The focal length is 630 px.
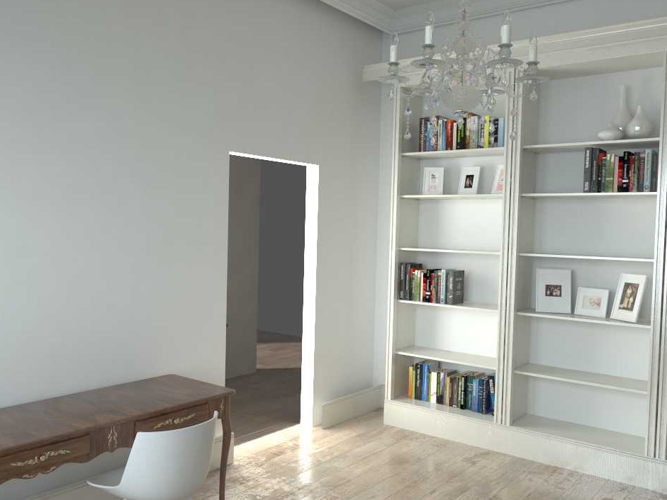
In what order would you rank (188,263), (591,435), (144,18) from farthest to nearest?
(591,435) > (188,263) > (144,18)

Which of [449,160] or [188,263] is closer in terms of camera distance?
[188,263]

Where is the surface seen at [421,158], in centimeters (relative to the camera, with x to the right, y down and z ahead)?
(71, -74, 504)

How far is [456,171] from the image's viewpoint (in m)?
4.95

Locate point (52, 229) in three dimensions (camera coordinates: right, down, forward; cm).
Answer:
(-139, -10, 314)

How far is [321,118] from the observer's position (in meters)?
4.75

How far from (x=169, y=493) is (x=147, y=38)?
2.41 meters

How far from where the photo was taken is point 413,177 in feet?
16.6

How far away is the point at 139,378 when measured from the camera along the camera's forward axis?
3.57m

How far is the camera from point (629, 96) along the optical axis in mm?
4163

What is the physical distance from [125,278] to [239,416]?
78.8 inches

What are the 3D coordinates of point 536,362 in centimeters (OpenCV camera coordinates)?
(148, 83, 457)

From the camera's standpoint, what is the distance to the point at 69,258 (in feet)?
10.6

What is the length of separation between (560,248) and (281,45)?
2.43 meters

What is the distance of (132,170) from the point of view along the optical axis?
3489 millimetres

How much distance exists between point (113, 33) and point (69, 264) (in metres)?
1.24

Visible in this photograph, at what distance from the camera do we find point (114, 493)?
2.55m

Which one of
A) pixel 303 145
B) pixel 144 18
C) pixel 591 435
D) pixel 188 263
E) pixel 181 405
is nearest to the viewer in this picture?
pixel 181 405

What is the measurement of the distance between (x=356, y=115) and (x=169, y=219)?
80.2 inches

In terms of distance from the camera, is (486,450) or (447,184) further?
(447,184)

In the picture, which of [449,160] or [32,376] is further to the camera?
[449,160]

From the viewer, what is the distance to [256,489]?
3632 mm

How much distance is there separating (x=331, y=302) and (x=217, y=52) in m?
2.05
